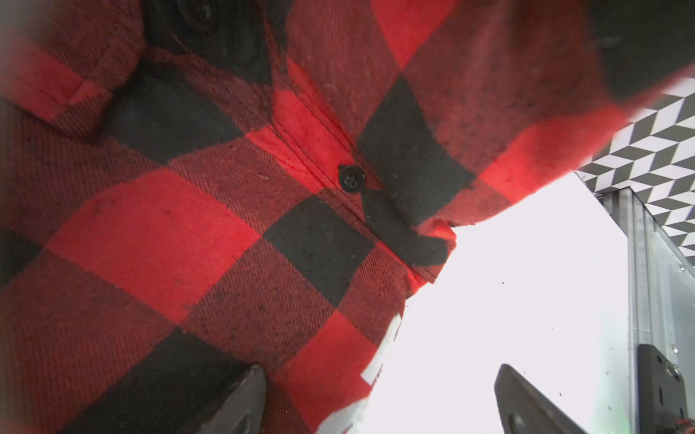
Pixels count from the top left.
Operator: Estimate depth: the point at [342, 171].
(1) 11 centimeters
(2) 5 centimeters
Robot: 1
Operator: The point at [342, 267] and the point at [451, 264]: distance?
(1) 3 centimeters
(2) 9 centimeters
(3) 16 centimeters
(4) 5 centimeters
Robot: 2
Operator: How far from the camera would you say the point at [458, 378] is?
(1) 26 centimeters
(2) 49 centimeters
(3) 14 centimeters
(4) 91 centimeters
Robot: 3
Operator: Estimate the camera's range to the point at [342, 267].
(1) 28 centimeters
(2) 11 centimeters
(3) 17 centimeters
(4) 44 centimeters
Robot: 2
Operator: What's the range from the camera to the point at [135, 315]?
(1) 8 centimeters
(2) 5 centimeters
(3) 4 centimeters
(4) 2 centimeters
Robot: 1
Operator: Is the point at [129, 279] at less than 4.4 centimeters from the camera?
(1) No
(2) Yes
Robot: 1
